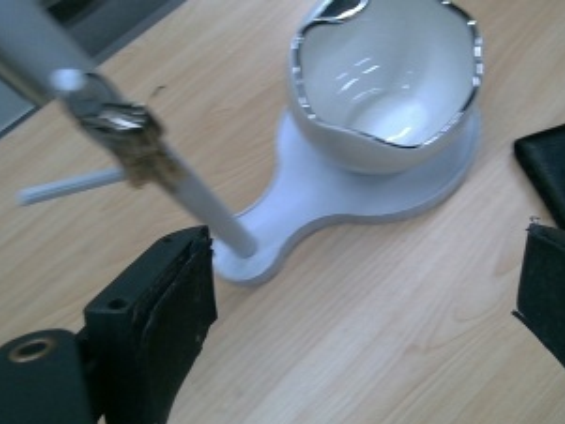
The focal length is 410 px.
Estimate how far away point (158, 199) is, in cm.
36.9
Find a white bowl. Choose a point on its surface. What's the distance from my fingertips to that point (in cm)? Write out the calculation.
Where the fingertips would meet: pixel (357, 252), depth ≈ 11.4 cm
White bowl: pixel (387, 60), depth ≈ 33.2 cm
Forward = object depth − fingertip depth = 33.2 − 11.4 = 21.8 cm
Right of the fingertips ≈ 4.3 cm
Down from the fingertips ≈ -14.2 cm
Total distance = √(forward² + right² + down²) = √(21.8² + 4.3² + (-14.2)²) = 26.4 cm
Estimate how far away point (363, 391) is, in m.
0.268
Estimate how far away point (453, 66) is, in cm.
30.1
